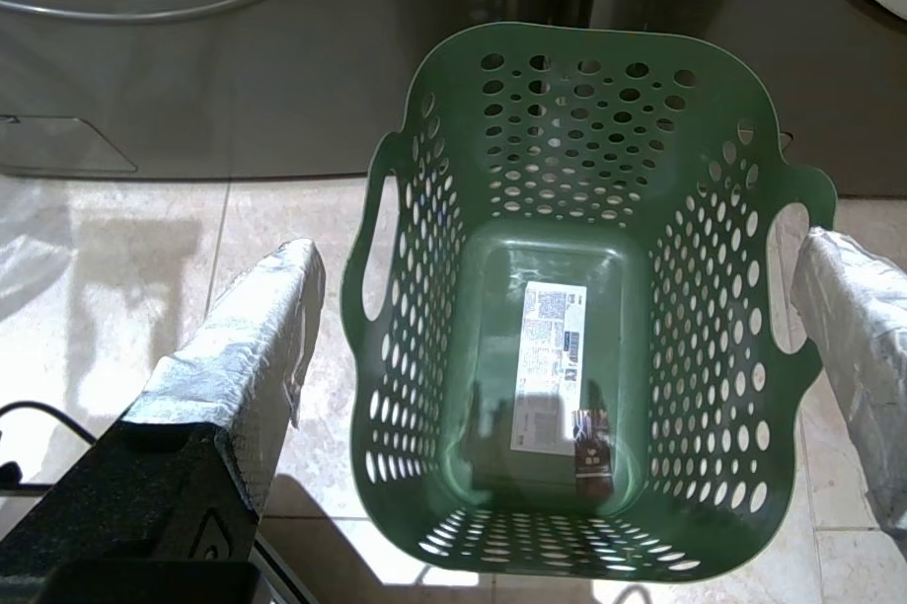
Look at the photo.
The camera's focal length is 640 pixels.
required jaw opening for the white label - 72 mm
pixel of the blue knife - not in the image
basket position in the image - (723, 217)
